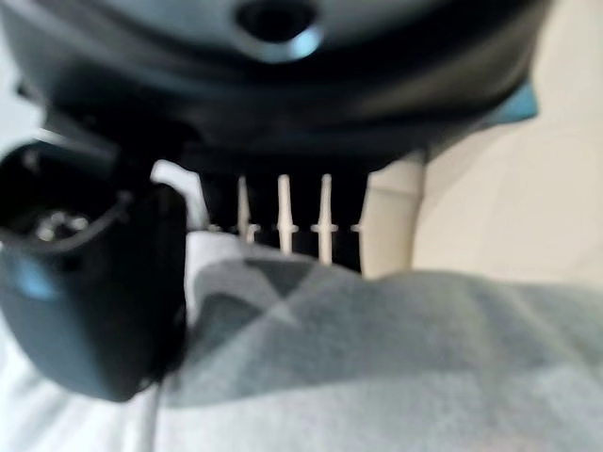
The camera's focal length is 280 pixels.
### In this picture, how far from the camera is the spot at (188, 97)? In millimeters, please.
around 52 millimeters

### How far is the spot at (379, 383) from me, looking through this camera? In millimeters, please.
around 95 millimeters

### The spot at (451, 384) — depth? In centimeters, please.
around 8.8 centimeters

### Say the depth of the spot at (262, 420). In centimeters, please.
around 9.8 centimeters

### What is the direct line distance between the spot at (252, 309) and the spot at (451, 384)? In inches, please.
around 2.7 inches

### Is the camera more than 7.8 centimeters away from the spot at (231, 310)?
yes

